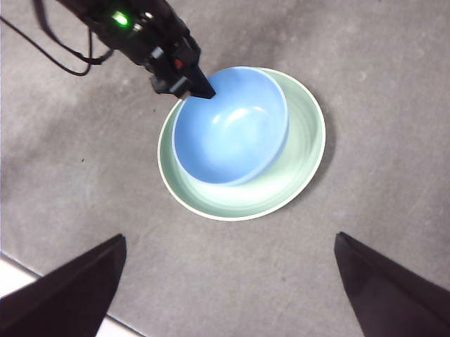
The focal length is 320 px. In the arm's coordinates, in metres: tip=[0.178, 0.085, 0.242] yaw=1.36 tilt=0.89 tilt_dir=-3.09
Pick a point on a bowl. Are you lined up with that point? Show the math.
Bowl: pixel (230, 135)
Going straight down, the gripper lands at: (296, 297)
Gap right in the picture ≈ -0.063 m
Gap up in the picture ≈ 0.186 m
Picture right, in the arm's axes = (cos(yaw), sin(yaw)) = (cos(1.36), sin(1.36)) = (0.209, 0.978)
Picture up, in the arm's axes = (-sin(yaw), cos(yaw)) = (-0.978, 0.209)
Move = gap right · picture right + gap up · picture up = -0.063 · (0.209, 0.978) + 0.186 · (-0.978, 0.209) = (-0.195, -0.023) m
New position = tip + move = (0.178, 0.085) + (-0.195, -0.023) = (-0.017, 0.062) m
Distance to move = √((-0.195)² + (-0.023)²) = 0.196 m
Lined up (within 0.02 m)? 0.196 ≥ 0.02, so no
